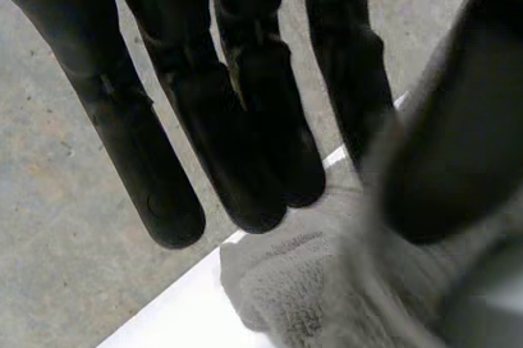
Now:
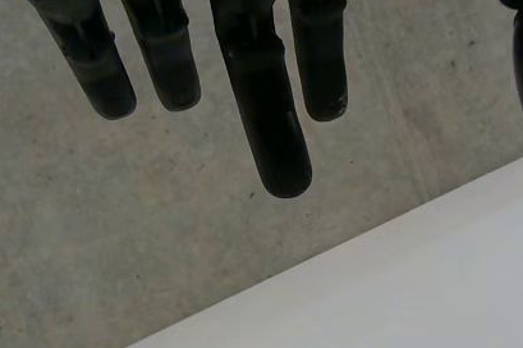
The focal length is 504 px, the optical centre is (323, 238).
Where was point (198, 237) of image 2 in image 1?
[122, 223]
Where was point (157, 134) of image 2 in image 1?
[40, 117]
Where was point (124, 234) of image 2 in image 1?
[34, 241]
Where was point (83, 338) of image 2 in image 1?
out of view
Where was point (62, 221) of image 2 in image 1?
out of view
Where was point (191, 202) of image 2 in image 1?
[102, 186]
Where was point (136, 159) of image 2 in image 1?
[22, 151]
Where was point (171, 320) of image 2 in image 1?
[118, 322]
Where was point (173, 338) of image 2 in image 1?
[121, 341]
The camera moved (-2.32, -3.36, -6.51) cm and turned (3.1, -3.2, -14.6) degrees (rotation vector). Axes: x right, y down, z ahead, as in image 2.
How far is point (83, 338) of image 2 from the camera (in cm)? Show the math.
In image 1: out of view, so can't triangulate
Depth by eye ≈ 55.5 cm
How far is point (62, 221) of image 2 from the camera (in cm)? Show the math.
In image 1: out of view, so can't triangulate
Depth by eye ≈ 53.6 cm
